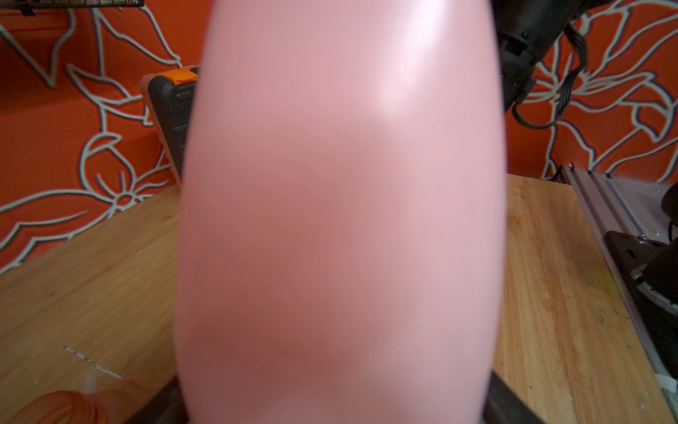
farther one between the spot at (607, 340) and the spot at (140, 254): spot at (140, 254)
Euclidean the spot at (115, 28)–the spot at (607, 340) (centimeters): 75
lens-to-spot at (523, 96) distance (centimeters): 20
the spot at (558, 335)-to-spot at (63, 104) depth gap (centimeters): 11
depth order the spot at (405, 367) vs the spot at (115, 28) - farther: spot at (115, 28)
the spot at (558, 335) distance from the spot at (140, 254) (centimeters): 51
